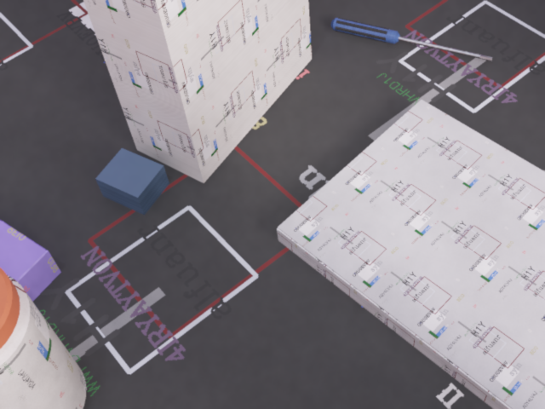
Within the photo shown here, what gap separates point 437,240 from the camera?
1.677ft

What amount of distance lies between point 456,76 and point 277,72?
150mm

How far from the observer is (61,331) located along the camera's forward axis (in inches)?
20.20

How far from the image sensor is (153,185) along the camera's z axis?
561 mm

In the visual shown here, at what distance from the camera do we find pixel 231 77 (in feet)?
1.793

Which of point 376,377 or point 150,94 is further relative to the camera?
point 150,94

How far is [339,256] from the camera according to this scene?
0.511m

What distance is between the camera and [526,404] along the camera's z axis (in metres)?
0.440

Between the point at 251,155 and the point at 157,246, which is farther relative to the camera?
the point at 251,155

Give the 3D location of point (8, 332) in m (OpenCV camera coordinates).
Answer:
(-0.134, 0.065, 0.378)

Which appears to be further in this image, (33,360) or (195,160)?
(195,160)

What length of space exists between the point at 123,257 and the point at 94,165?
3.74 inches

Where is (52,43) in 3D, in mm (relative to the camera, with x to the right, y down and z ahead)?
(-203, -149, 691)

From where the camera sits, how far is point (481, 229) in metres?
0.513

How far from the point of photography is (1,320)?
373 mm

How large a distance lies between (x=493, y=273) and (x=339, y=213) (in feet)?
0.368

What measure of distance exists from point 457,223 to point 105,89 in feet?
1.062

